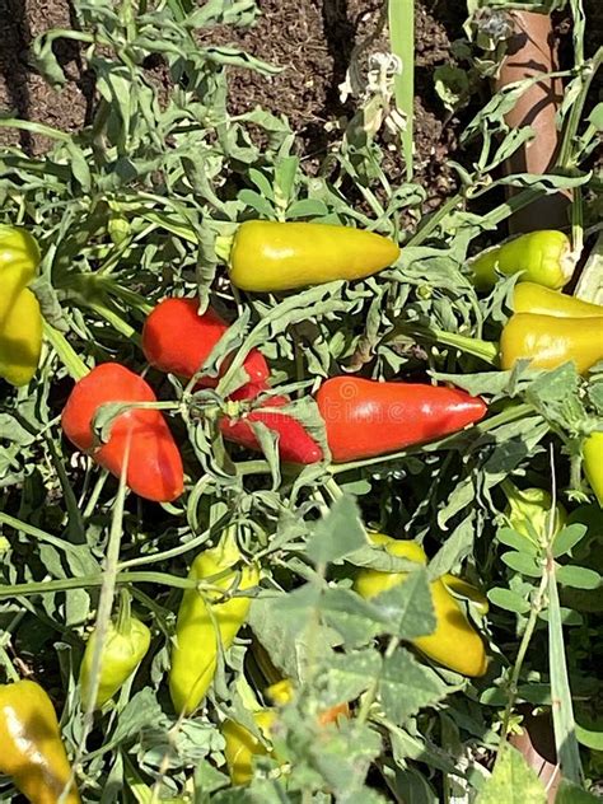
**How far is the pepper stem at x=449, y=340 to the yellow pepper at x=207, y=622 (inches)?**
6.7 in

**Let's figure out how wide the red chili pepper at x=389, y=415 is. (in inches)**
1.2 in

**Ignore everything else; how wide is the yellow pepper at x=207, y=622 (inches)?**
1.1 in

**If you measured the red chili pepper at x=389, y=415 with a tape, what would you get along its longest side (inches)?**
2.9 in

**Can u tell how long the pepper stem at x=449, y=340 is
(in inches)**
1.9 in

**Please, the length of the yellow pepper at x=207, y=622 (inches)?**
3.3 in

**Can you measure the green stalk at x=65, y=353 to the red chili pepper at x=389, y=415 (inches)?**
5.9 in

